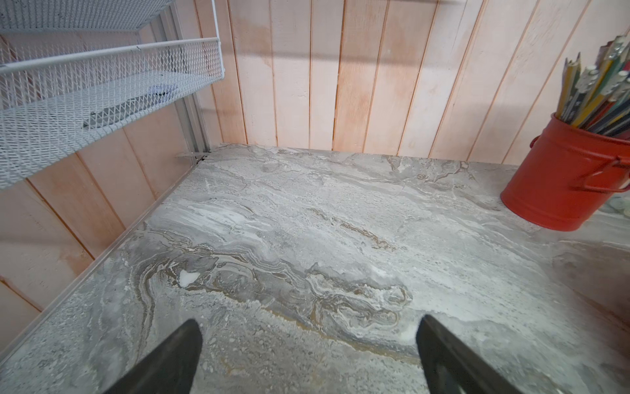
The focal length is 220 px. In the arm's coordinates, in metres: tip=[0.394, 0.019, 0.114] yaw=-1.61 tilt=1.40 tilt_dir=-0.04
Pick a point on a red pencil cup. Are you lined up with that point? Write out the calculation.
Red pencil cup: pixel (565, 178)
Going straight down, the gripper lands: below the image
Gap right in the image ≈ 0.307 m
Gap up in the image ≈ 0.177 m
Image right, in the arm's axes = (cos(yaw), sin(yaw)) = (cos(-1.61), sin(-1.61)) = (-0.039, -0.999)
Image up, in the arm's axes = (-sin(yaw), cos(yaw)) = (0.999, -0.039)
Move = gap right × image right + gap up × image up = 0.307 × (-0.039, -0.999) + 0.177 × (0.999, -0.039) = (0.165, -0.314) m
Target = tip + move = (0.394, 0.019) + (0.165, -0.314) = (0.559, -0.295) m
Distance to move = √(0.165² + (-0.314)²) = 0.355 m
Lined up (within 0.02 m)? 0.355 ≥ 0.02, so no
